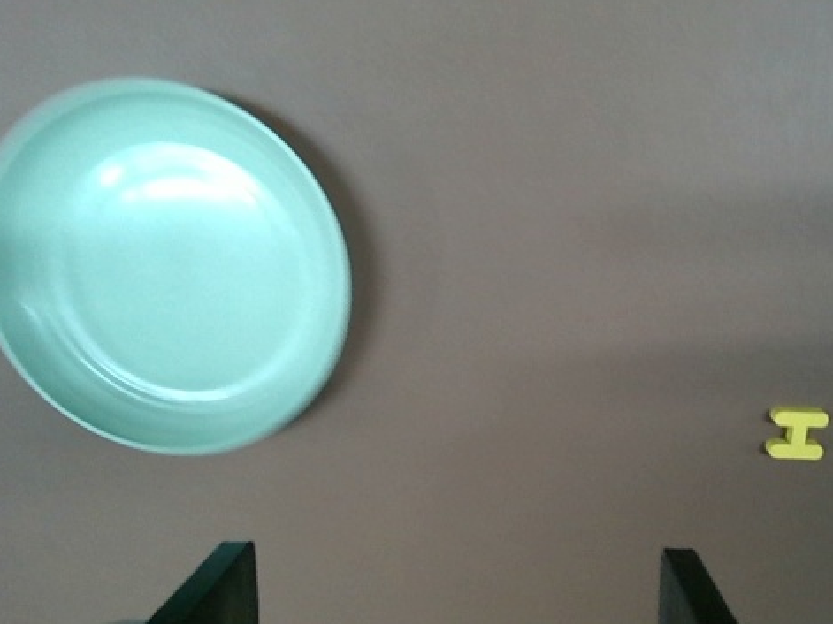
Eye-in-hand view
**What is the remaining forward travel for the fingers to reach the mint green plate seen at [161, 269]? Use centimeters. Digits only.**
22.3

